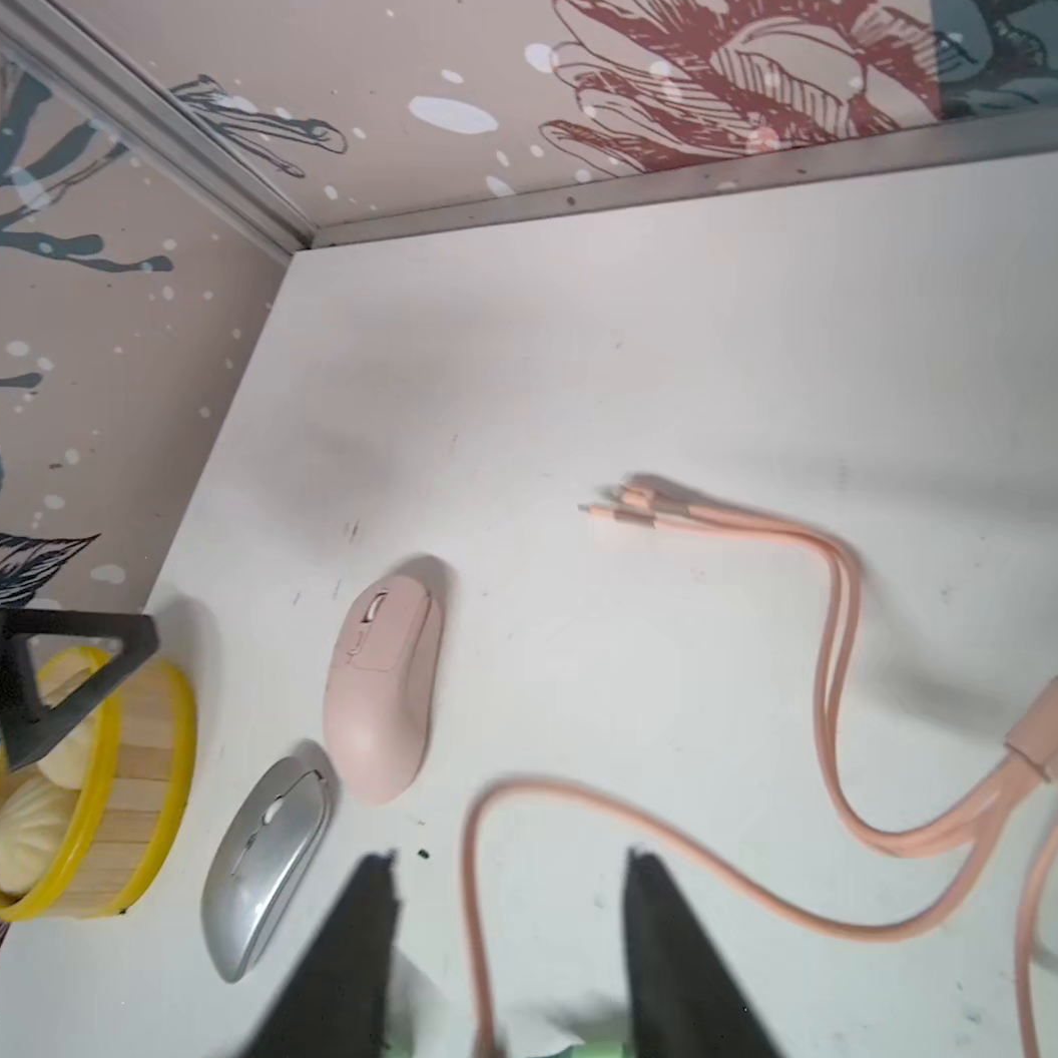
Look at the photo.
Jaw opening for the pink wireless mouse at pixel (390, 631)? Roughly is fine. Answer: 5 centimetres
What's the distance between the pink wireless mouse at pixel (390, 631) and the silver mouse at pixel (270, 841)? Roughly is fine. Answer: 13 centimetres
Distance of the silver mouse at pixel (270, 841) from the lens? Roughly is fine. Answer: 36 centimetres
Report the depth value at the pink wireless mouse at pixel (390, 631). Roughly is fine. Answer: 35 centimetres
